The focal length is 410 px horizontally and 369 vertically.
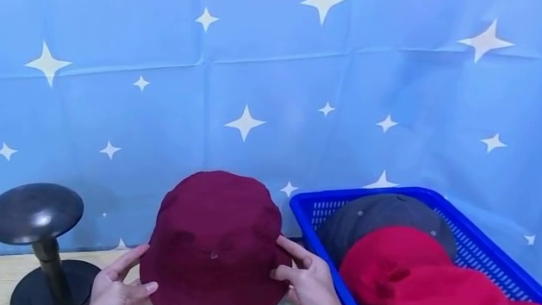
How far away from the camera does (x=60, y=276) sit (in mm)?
535

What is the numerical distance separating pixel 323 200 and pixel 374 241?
0.534 ft

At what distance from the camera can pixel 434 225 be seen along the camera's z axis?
0.655 metres

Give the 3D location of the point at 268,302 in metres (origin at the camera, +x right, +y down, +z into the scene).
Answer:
(-0.001, 0.213, 0.516)

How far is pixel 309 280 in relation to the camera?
19.44 inches

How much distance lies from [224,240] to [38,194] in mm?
236

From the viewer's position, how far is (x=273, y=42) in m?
0.605

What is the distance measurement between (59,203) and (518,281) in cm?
62.3

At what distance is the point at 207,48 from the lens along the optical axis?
58.2 centimetres

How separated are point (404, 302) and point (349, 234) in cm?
18.5

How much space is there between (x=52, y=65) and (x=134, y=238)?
0.352 m

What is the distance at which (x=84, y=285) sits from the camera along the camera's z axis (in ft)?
1.916

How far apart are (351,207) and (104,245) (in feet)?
1.377

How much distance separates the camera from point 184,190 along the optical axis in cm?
49.3

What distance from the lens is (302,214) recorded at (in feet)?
2.299

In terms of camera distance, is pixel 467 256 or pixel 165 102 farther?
pixel 467 256

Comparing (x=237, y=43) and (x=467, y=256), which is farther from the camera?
(x=467, y=256)

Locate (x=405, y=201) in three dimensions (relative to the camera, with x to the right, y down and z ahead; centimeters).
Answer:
(19.3, 8.4, 66.7)

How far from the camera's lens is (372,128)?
2.399 ft

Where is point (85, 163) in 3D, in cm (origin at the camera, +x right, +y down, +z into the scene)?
(-28.7, 1.6, 59.7)
